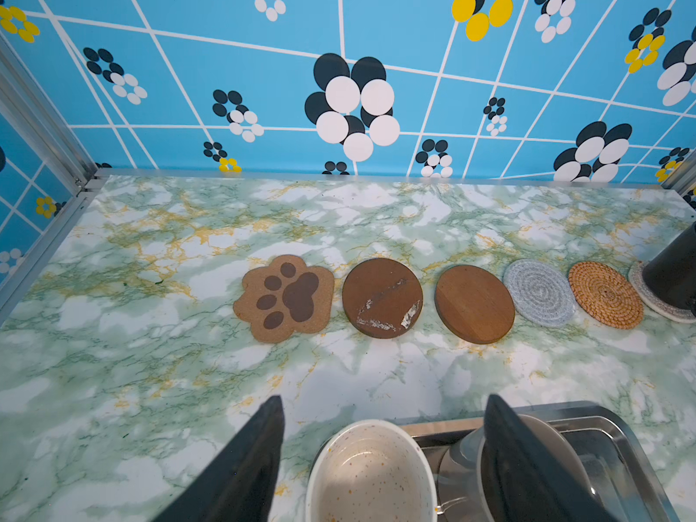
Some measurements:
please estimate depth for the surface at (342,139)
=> ~0.524 m.
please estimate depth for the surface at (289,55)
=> ~0.426 m.
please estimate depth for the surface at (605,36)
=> ~0.385 m.
